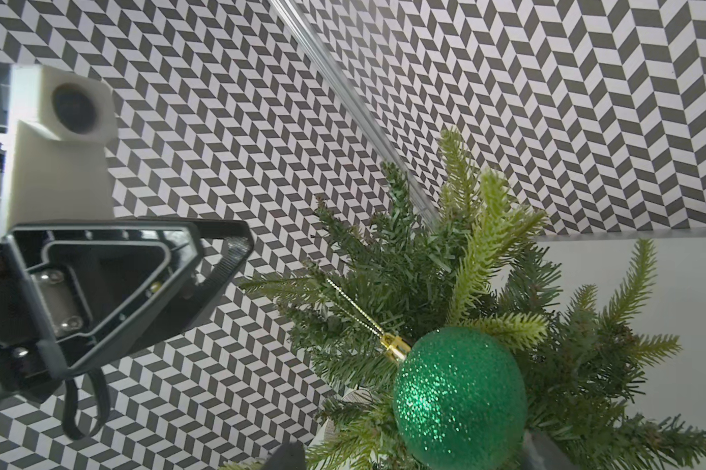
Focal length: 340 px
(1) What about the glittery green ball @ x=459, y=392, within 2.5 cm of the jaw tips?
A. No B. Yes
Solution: A.
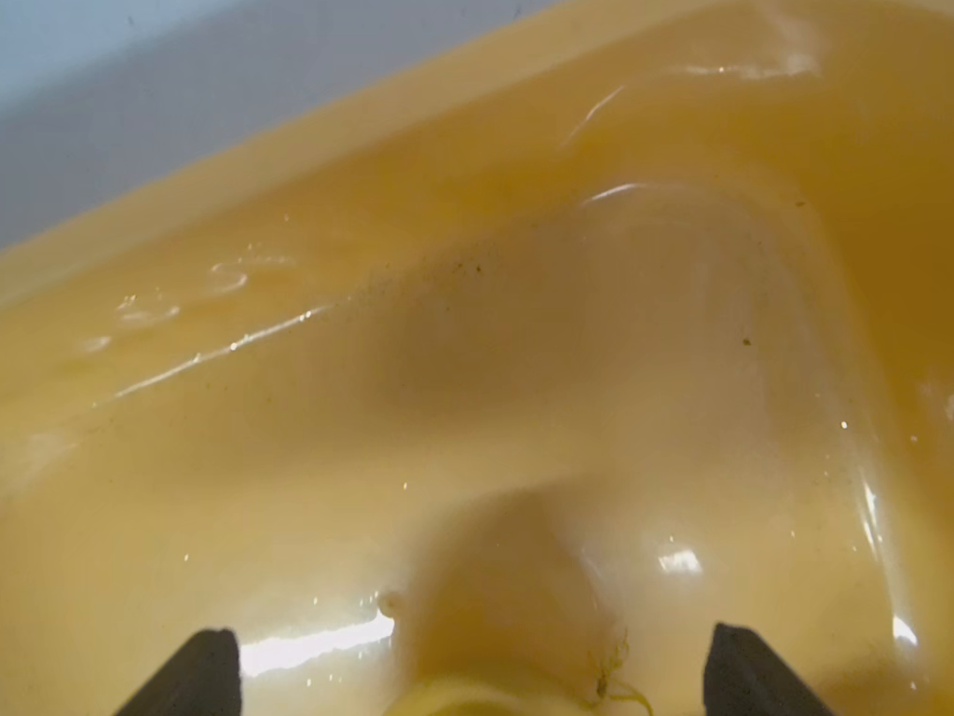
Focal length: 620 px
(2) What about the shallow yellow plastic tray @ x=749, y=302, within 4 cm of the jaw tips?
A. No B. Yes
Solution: A.
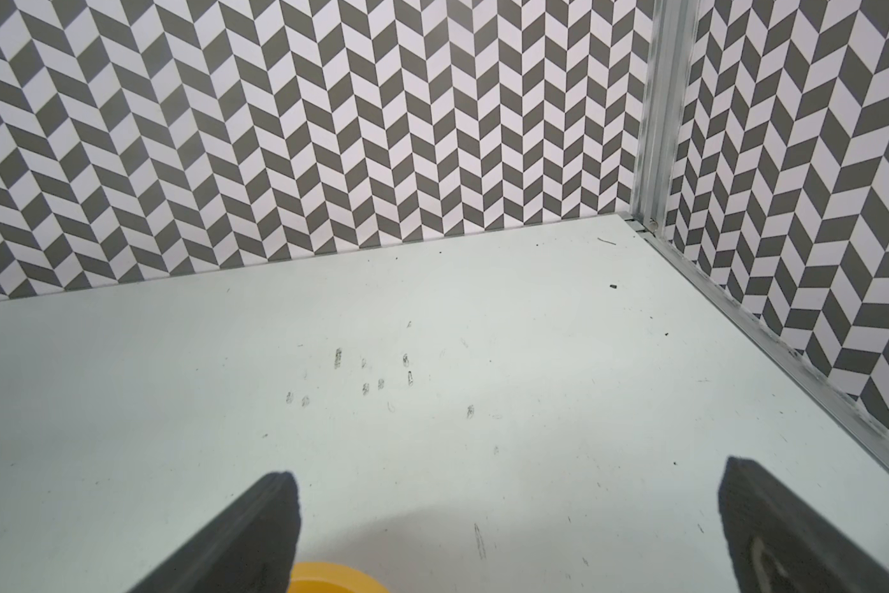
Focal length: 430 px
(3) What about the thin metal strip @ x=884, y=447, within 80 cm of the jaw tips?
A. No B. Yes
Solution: B.
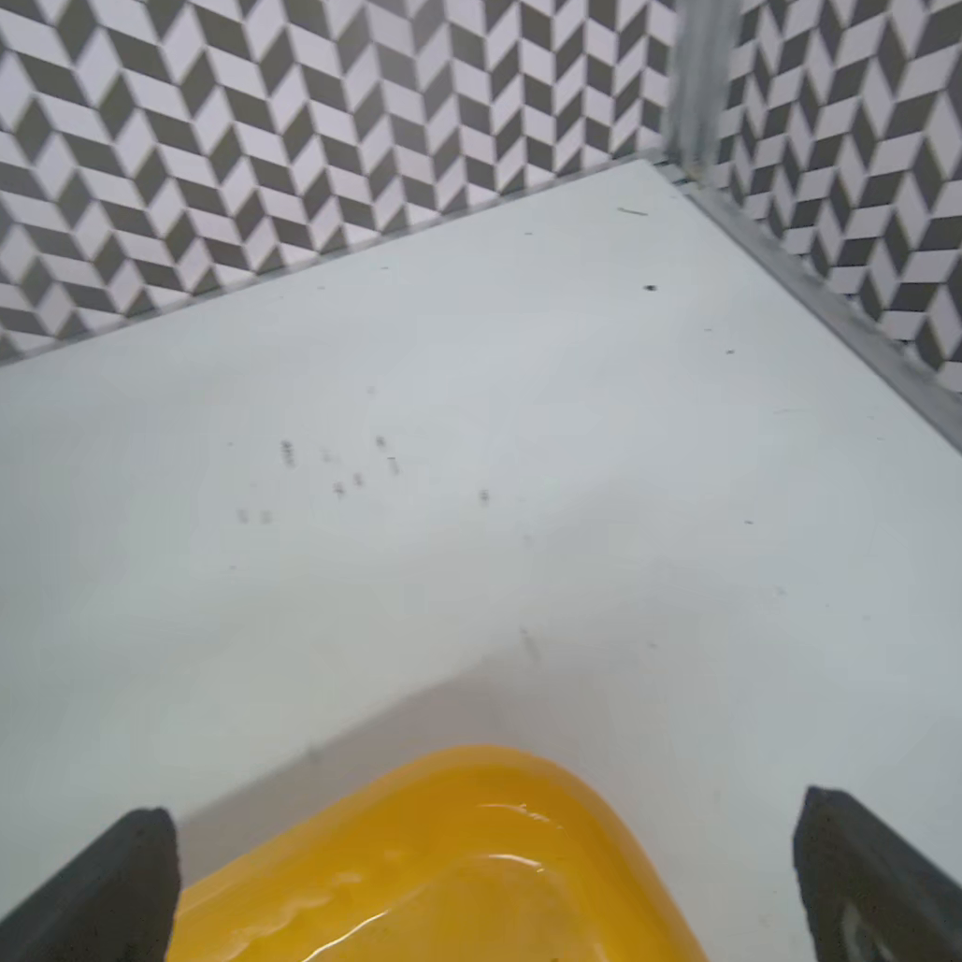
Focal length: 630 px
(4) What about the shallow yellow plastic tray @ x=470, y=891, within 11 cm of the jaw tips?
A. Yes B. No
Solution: B.
